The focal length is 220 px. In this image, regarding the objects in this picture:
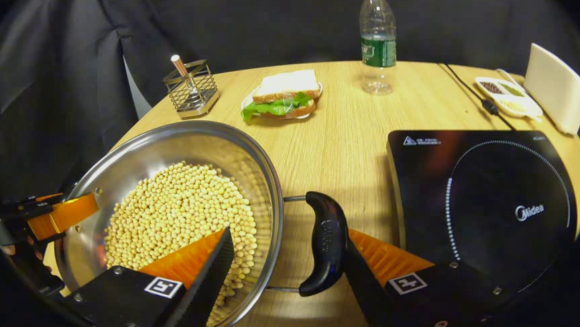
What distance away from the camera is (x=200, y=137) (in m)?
0.235

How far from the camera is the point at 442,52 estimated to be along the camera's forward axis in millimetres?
408

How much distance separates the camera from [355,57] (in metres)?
0.507

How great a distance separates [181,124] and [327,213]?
0.696ft

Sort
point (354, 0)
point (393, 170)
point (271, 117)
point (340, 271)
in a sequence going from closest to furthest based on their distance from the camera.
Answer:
1. point (340, 271)
2. point (393, 170)
3. point (271, 117)
4. point (354, 0)

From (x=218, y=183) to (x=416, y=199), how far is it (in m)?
0.206

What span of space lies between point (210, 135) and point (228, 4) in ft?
1.671

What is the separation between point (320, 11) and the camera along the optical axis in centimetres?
40.9

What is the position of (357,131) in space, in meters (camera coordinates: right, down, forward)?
(0.096, -0.050, 0.295)

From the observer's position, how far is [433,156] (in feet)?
0.564

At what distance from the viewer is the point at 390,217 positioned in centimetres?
19.2

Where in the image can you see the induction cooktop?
[487, 196]

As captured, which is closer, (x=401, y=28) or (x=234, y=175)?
(x=234, y=175)

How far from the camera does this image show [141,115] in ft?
2.370

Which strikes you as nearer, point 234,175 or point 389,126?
point 234,175

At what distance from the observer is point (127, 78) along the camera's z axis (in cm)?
59.1

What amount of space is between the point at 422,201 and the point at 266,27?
587mm

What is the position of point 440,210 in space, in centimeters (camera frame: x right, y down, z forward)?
(11.8, 4.6, 13.5)
